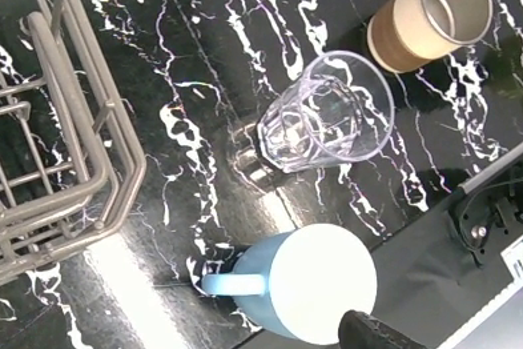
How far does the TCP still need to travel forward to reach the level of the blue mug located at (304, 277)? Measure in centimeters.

13.1

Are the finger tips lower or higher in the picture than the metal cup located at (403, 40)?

lower

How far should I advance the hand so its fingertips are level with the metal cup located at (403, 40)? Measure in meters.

0.365

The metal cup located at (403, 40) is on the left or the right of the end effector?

right

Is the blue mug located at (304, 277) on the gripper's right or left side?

right

